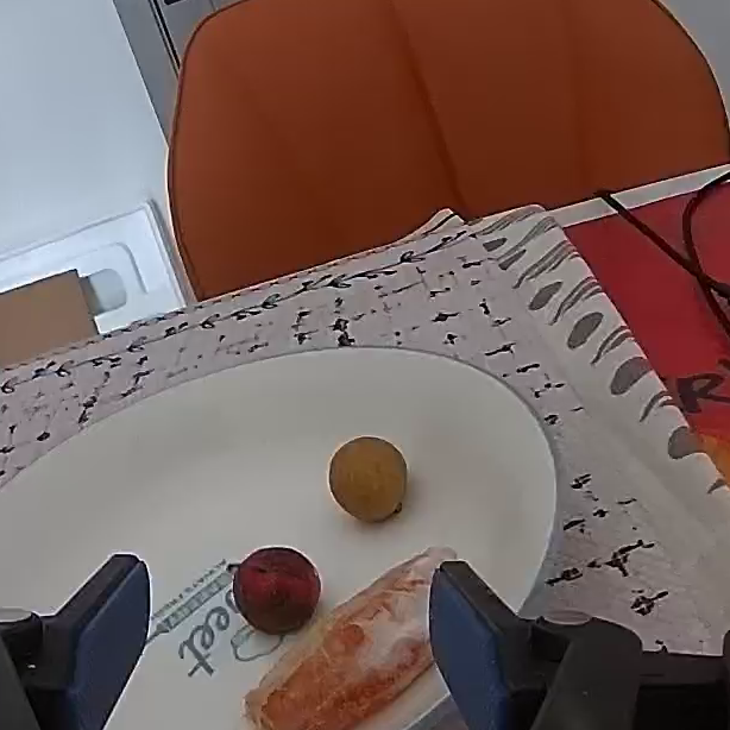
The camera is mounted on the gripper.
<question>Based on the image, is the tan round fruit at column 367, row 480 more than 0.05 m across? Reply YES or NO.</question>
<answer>NO.</answer>
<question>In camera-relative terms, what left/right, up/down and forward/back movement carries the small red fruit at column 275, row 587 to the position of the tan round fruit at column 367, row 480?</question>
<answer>Right: 0.028 m, up: 0.027 m, forward: 0.027 m.</answer>
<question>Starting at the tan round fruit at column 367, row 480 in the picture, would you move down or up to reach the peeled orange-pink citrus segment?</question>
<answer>Down.</answer>
